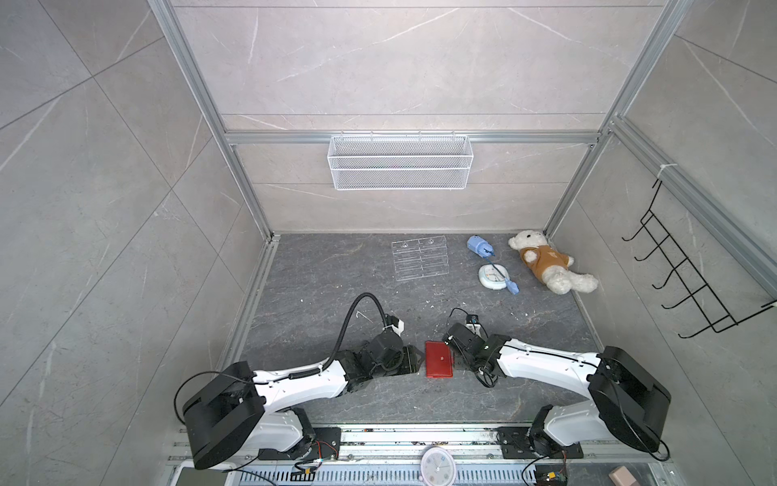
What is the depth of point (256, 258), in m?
1.22
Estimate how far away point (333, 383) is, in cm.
55.5
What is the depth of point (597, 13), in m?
0.71
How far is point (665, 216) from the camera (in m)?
0.75
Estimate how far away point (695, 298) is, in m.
0.64
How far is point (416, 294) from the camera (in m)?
1.04
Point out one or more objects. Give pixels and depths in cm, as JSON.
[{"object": "pink eraser block", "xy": [620, 476], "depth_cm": 68.9}, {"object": "clear acrylic organizer", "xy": [417, 258], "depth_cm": 108.9}, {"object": "blue plastic bottle", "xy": [476, 243], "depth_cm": 111.6}, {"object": "white teddy bear brown shirt", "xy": [553, 267], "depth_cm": 100.9}, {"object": "white wire mesh basket", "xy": [350, 167], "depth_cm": 95.6}, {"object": "small blue brush", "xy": [514, 288], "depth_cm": 100.9}]
